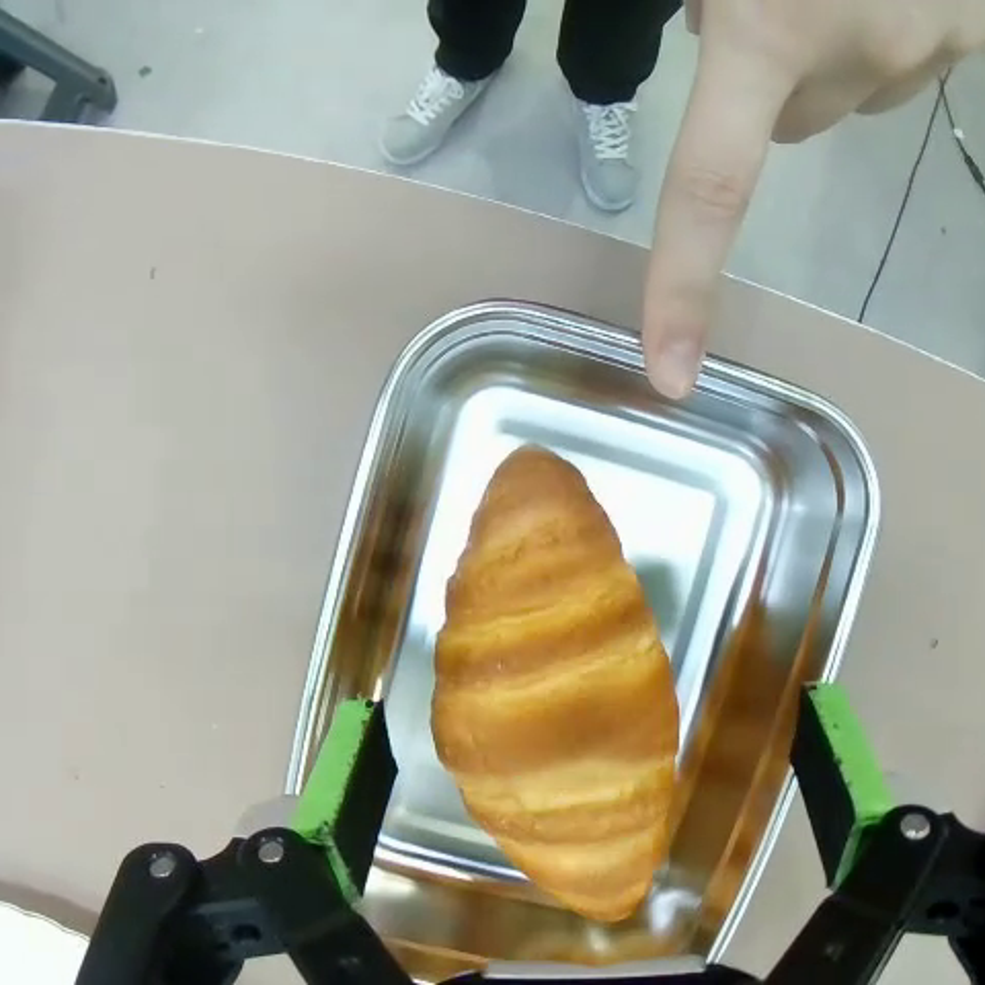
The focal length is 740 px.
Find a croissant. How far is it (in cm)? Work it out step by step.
Position in the image: (555, 678)
Opposite edges: (436, 684), (672, 684)
Span in the image = 672 - 436 = 236 px
Physical span ≈ 6.4 cm
Depth = focal length × physical span / span in the image = 740 × 6.4 / 236 = 20.1 cm
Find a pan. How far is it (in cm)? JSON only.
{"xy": [834, 493], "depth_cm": 19.1}
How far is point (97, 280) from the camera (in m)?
0.209
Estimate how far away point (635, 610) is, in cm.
19.8
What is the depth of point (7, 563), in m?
0.212
